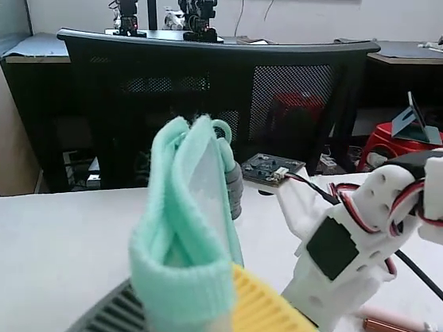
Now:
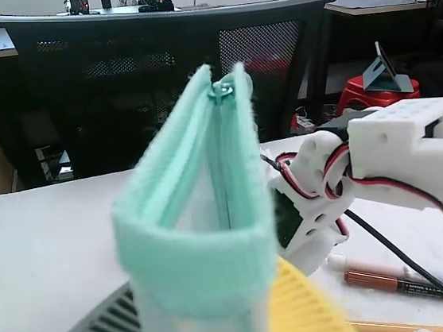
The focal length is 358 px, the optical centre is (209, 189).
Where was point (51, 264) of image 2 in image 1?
[71, 269]
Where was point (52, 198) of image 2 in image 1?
[79, 204]
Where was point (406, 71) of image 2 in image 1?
[436, 124]
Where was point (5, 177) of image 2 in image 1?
[32, 176]
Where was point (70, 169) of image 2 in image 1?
[98, 177]
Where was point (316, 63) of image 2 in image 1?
[346, 105]
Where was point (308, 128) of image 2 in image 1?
[330, 167]
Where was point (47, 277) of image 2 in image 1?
[66, 281]
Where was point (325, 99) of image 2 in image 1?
[351, 141]
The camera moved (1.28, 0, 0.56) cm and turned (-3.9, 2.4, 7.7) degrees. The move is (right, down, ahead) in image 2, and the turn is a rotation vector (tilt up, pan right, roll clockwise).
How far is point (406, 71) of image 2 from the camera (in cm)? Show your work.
Match in image 1: (436, 124)
Lens distortion: small
Corrected for the turn = (436, 124) rotated by (3.9, -2.4, -7.7) degrees = (407, 72)
Disparity in x = 407 - 406 = 1 px, too small to triangulate
Depth by eye: about 185.9 cm
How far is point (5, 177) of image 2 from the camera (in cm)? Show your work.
Match in image 1: (32, 176)
Lens distortion: small
Corrected for the turn = (32, 176) rotated by (3.9, -2.4, -7.7) degrees = (11, 177)
Disparity in x = 11 - 5 = 6 px, too small to triangulate
Depth by eye: about 125.8 cm
